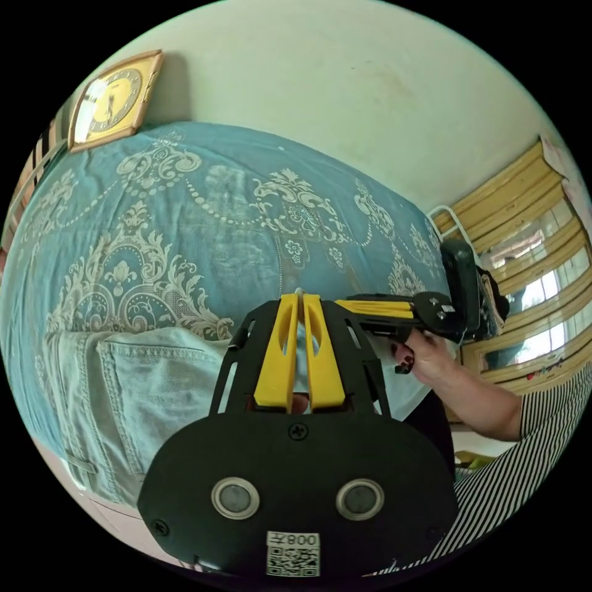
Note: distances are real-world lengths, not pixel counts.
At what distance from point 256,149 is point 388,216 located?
732 millimetres

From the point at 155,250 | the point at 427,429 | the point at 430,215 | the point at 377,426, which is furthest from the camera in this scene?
the point at 430,215

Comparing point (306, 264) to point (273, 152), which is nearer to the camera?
point (306, 264)

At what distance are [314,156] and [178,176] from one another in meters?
0.67

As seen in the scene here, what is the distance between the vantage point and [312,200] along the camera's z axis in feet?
1.78

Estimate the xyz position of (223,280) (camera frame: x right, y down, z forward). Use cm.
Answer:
(-15.3, -4.6, 33.2)

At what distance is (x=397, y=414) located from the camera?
403mm

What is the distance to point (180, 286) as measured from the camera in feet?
0.94

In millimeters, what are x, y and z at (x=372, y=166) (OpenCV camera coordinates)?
(487, -894, 873)

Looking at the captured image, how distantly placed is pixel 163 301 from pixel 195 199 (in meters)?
0.27

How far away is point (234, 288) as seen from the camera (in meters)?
0.34

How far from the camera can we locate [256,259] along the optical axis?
38.0 cm

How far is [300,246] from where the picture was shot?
447 mm

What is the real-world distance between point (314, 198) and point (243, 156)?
1.013ft

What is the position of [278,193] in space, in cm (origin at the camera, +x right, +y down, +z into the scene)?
(-6.4, -34.0, 47.9)

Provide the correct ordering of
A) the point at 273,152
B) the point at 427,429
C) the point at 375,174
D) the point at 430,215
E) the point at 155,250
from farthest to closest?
the point at 430,215 > the point at 375,174 > the point at 273,152 > the point at 427,429 > the point at 155,250

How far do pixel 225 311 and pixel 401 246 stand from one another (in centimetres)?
82.8

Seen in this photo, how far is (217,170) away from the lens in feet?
1.33

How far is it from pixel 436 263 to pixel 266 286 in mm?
1239

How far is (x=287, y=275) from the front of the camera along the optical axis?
1.318 feet

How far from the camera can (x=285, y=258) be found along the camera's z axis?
16.34 inches

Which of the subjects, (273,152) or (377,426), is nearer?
(377,426)

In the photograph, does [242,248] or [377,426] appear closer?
[377,426]
